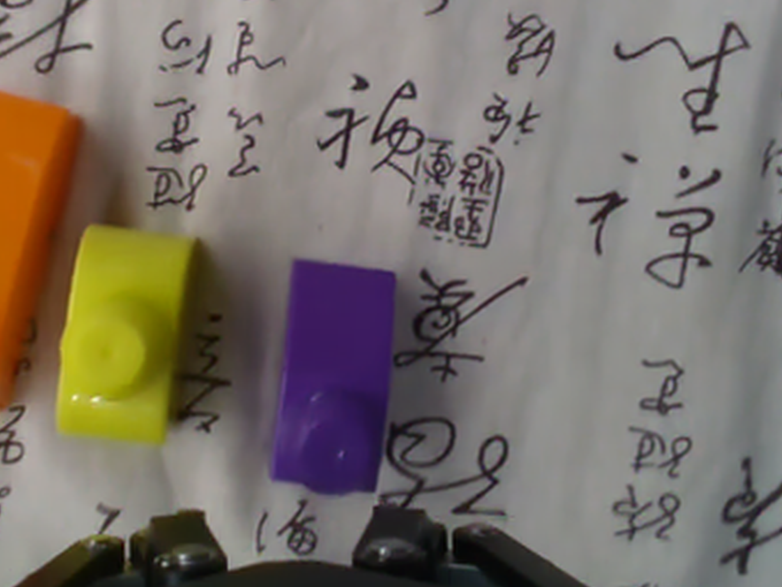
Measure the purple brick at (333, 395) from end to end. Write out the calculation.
Physical span ≈ 6.6 cm
Endpoints: (324, 491), (346, 268)
Apparent span = √((346 − 324)² + (491 − 268)²) = 224 px
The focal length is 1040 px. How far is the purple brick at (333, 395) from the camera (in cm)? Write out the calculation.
Distance = focal length × physical span / apparent span = 1040 × 6.6 / 224 = 30.6 cm
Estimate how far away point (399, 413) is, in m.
0.325
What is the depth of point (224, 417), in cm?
32.0
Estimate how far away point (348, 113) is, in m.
0.320
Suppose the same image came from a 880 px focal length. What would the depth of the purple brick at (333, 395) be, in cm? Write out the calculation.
Distance = focal length × physical span / apparent span = 880 × 6.6 / 224 = 25.9 cm
